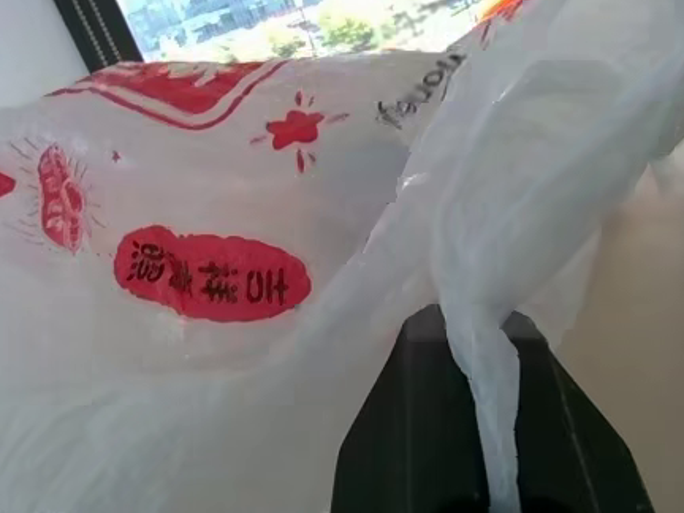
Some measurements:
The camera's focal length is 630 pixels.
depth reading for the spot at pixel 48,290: 17.9 centimeters
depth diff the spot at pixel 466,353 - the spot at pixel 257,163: -12.5 centimeters
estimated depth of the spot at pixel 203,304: 17.5 centimeters
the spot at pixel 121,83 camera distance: 22.3 centimeters
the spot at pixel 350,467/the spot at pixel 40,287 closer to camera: The spot at pixel 350,467
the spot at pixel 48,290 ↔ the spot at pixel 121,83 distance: 8.2 centimeters
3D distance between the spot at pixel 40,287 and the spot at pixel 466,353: 14.6 centimeters
